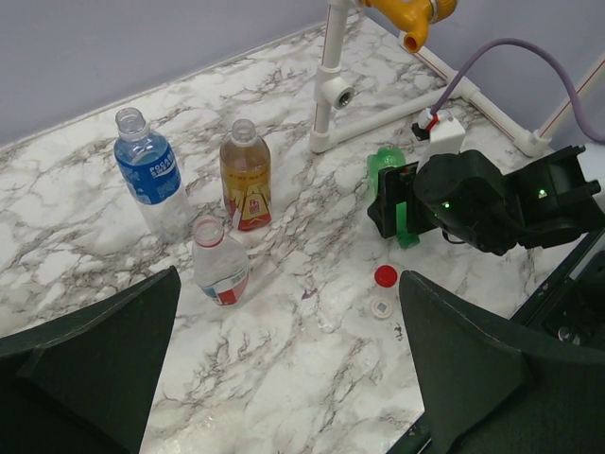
Prompt: In top-left-origin pixel coordinates, is the y of the round red plastic screw cap at x=385, y=276 minus the y of the blue-labelled bottle at x=144, y=153 positive or negative?
Response: positive

Prompt: Tearing strips off a print of this image starting at its bottom, which of the round red plastic screw cap at x=385, y=276 or the blue-labelled bottle at x=144, y=153 is torn away first?
Response: the round red plastic screw cap

Prompt: Is the round red plastic screw cap at x=385, y=276's pixel column index in the image higher than the blue-labelled bottle at x=144, y=153's?
Response: yes

Prompt: In the camera image, is it false that the blue-labelled bottle at x=144, y=153 isn't on the round red plastic screw cap at x=385, y=276's right?
Response: no

